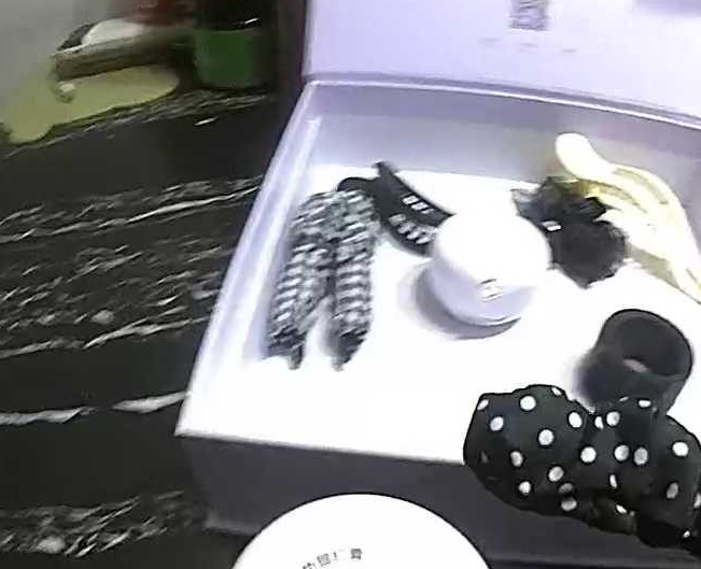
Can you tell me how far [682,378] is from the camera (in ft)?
0.75

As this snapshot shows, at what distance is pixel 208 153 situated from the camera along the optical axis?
400 mm

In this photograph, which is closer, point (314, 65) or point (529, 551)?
point (529, 551)

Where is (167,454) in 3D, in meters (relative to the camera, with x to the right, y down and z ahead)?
(-0.071, 0.064, 0.244)

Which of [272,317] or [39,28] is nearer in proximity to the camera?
[272,317]

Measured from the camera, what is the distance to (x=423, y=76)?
333 mm

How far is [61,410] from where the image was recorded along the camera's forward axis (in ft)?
0.85

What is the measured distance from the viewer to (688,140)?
1.061 feet

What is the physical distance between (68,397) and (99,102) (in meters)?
0.28

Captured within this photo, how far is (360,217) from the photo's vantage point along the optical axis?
0.973 ft

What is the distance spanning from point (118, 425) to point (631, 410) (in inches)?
7.85

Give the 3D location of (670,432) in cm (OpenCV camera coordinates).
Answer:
(6.7, 2.9, 12.5)

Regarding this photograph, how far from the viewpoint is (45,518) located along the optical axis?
223 mm

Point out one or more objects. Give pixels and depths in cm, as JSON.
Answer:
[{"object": "black marble table", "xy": [39, 414], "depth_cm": 25.9}]

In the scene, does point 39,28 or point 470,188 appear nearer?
point 470,188

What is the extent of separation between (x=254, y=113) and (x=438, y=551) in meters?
0.38

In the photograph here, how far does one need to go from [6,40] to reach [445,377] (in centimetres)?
51.8

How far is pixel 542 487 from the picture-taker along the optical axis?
5.12 inches
